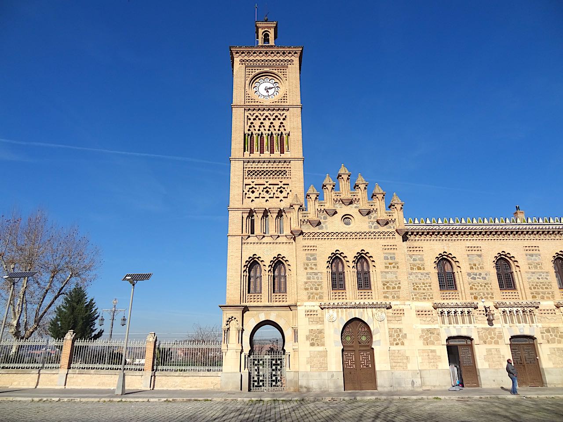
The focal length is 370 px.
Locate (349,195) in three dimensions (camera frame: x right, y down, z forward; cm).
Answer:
(447, -99, 2403)

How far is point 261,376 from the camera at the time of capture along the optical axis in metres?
21.2

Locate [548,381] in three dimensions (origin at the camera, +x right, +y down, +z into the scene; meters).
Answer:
(14.91, 9.55, 20.56)

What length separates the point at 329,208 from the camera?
2355cm

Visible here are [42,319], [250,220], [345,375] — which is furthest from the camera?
[42,319]

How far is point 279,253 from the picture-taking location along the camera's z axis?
23531 millimetres

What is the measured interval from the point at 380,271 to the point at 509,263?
8.36 m

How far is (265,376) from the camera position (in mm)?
21141

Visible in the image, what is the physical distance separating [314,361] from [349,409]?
19.1 ft

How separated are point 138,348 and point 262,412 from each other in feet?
34.5

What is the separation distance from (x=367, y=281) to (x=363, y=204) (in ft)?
16.0

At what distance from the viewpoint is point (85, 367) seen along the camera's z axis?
21.8m

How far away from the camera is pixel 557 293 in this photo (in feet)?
73.5

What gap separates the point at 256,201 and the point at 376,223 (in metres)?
8.21

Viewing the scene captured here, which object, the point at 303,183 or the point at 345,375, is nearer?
the point at 345,375

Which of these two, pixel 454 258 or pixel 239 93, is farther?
pixel 239 93

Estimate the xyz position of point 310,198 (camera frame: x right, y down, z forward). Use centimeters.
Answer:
(187, -84, 2388)

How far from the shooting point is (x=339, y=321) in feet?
69.6

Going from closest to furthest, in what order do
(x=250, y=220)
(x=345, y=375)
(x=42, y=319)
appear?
1. (x=345, y=375)
2. (x=250, y=220)
3. (x=42, y=319)

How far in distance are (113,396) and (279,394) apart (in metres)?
8.35

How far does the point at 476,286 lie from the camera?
22422mm

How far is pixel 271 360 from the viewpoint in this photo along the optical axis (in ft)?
69.9

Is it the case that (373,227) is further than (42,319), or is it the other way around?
(42,319)
